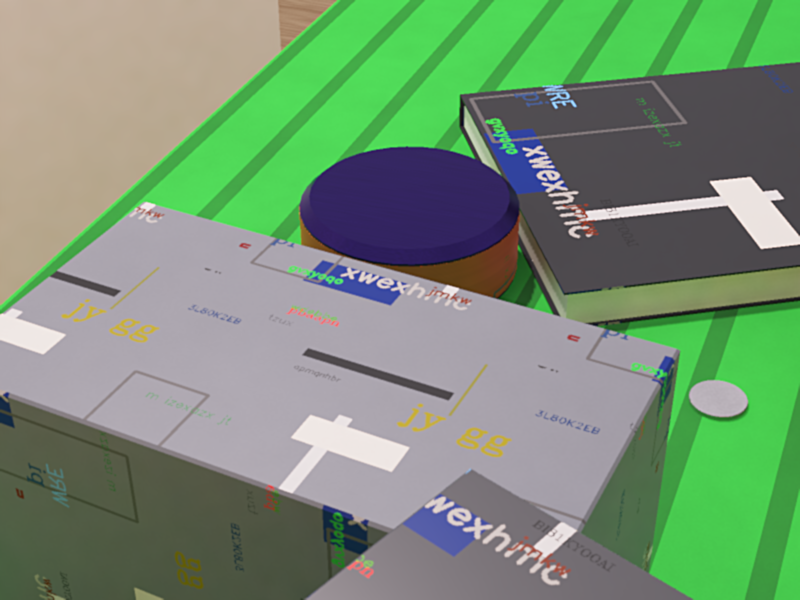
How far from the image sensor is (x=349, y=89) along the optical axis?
0.674 meters

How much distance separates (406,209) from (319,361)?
0.583 feet

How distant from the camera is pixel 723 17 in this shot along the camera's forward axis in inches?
29.29

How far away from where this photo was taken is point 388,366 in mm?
342

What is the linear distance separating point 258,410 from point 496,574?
0.106 metres

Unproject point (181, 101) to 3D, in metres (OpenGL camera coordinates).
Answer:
(-0.189, 0.172, -1.176)

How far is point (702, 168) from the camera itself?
573mm

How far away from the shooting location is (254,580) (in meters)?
0.327

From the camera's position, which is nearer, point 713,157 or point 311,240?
point 311,240

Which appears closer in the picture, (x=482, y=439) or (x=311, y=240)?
(x=482, y=439)

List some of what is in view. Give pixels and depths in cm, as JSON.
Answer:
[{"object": "can", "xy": [417, 216], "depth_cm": 50.9}]

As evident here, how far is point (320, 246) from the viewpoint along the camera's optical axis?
504mm

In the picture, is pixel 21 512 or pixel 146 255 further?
pixel 146 255

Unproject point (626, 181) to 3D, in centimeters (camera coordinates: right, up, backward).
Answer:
(9.4, 4.9, -56.5)

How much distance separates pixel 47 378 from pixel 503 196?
230mm

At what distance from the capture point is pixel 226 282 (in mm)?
373

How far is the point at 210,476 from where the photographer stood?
1.029 feet
